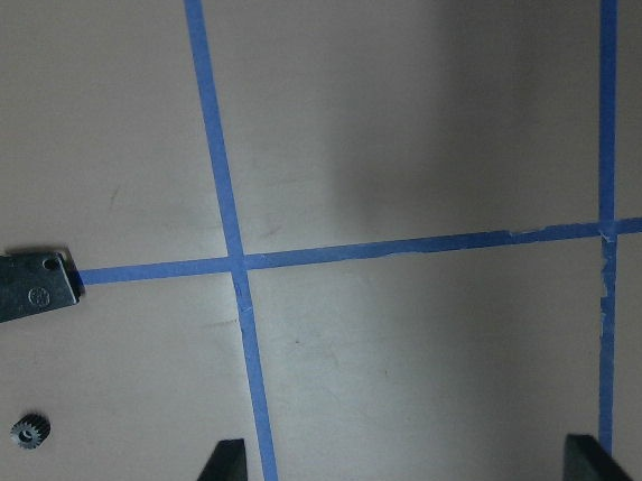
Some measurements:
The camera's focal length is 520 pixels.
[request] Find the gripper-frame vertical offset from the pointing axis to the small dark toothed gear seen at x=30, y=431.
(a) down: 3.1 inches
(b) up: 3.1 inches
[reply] a
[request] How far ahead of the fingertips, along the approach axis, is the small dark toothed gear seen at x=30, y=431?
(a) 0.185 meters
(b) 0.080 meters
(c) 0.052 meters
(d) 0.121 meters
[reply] a
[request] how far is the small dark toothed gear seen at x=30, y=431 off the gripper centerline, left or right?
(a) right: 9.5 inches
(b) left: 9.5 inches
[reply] b
